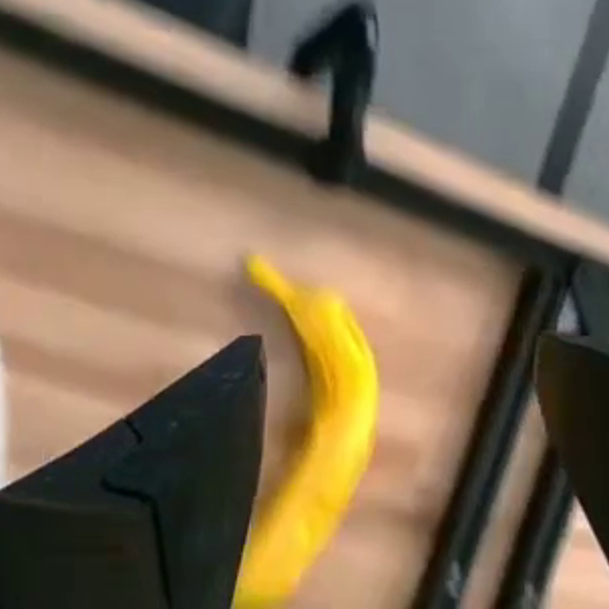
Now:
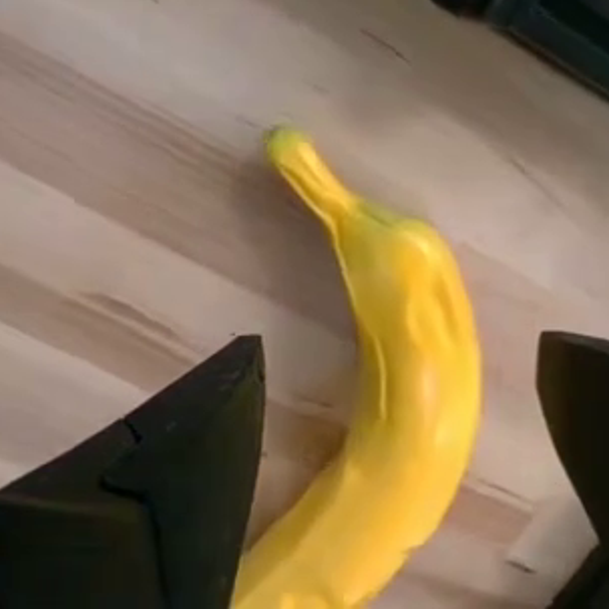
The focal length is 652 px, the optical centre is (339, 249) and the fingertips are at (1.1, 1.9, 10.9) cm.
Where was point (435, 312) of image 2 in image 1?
[349, 338]
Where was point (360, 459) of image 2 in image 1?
[325, 430]
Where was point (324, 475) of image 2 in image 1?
[304, 446]
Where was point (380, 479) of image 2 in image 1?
[335, 443]
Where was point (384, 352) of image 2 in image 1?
[327, 366]
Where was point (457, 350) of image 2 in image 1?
[363, 358]
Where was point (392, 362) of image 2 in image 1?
[333, 370]
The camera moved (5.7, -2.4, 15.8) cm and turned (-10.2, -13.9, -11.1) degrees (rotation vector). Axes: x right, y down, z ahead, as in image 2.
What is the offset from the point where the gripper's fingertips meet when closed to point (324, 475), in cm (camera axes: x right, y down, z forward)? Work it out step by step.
In image 1: (304, 446)
Lens distortion: small
Without the rotation = (304, 446) rotated by (10.2, 13.9, 11.1) degrees = (436, 331)
Shift in y = 331 - 475 = -144 px
Pixels from centre = 331 - 249 = 82 px
Depth = (focal length * move down - pixels from centre * move ahead) / shift = (652 * (-2.4) - 82 * 15.8) / (-144) = (-1564.8 - 1295.6) / (-144) = -2860.4 / (-144) = 19.9 cm
Right of the camera = (x - centre x) * depth / focal length = (324 - 339) * 19.9 / 652 = -0.5 cm
Down from the camera = (y - centre y) * depth / focal length = (475 - 249) * 19.9 / 652 = 6.9 cm
Offset = (right, down, depth) - fingertips = (-0.5, 6.9, 19.9) - (1.1, 1.9, 10.9) = (-1.6, 5.0, 9.0) cm
Would closing now pinch that exact spot? no
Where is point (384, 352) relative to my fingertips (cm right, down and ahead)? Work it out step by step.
In image 1: (327, 366)
Lens distortion: small
Without the rotation = (327, 366) rotated by (10.2, 13.9, 11.1) degrees = (475, 261)
Shift in x = 475 - 384 = 91 px
Pixels from centre = 475 - 339 = 136 px
Depth = (focal length * move right - pixels from centre * move ahead) / shift = (652 * 5.7 - 136 * 15.8) / 91 = (3716.4 - 2148.8) / 91 = 1567.6 / 91 = 17.2 cm
Right of the camera = (x - centre x) * depth / focal length = (384 - 339) * 17.2 / 652 = 1.2 cm
Down from the camera = (y - centre y) * depth / focal length = (352 - 249) * 17.2 / 652 = 2.7 cm
Offset = (right, down, depth) - fingertips = (1.2, 2.7, 17.2) - (1.1, 1.9, 10.9) = (0.1, 0.8, 6.3) cm
Would closing now pinch that exact spot? no
